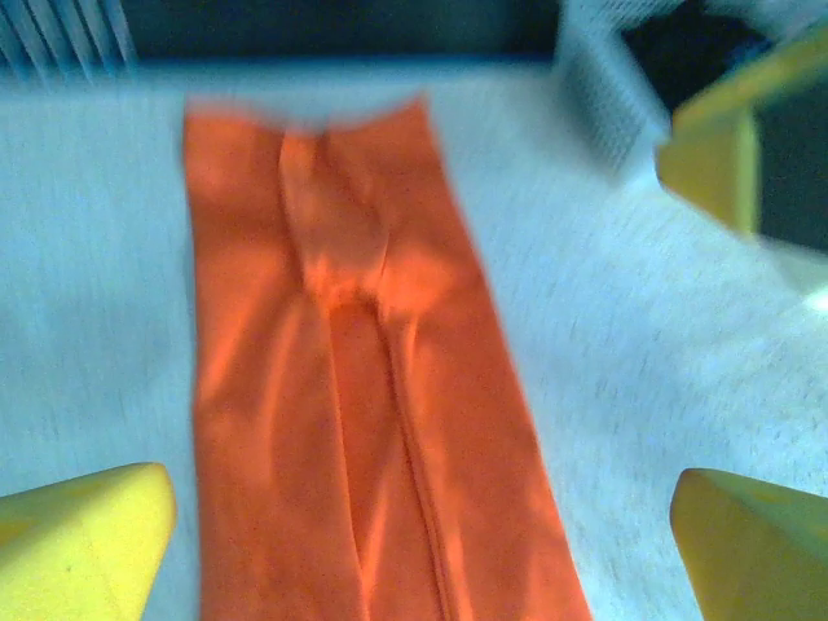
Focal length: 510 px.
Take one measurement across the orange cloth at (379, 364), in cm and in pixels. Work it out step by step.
Real span ≈ 23.3 cm
Opposite edges: (198, 371), (508, 360)
Apparent span = √((508 - 198)² + (371 - 360)²) = 310 px
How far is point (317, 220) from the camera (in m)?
0.419
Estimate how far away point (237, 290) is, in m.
0.386
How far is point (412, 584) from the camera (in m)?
0.318
